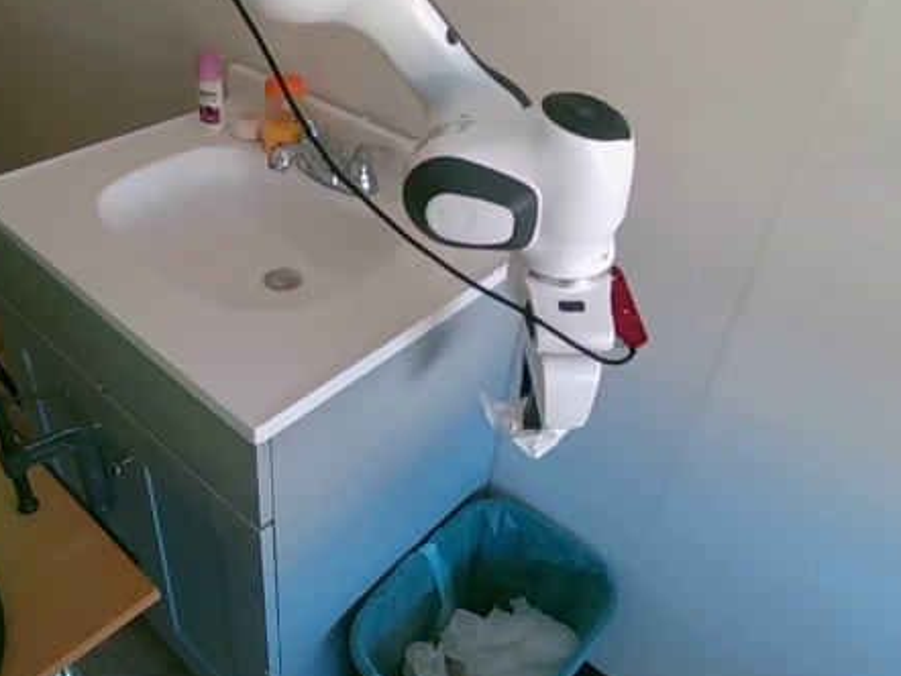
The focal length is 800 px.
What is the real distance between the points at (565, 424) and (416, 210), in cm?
22.0
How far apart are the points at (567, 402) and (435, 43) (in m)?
0.315
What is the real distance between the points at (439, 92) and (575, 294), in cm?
20.8
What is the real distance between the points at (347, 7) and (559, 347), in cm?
30.4
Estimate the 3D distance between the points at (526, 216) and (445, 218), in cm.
6.2
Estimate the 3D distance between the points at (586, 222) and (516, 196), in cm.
6.0
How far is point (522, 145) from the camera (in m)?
0.594
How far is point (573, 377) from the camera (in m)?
0.641
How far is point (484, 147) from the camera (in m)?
0.604
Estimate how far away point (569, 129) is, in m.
0.575
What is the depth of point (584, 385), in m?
0.644
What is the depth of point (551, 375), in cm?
64.2
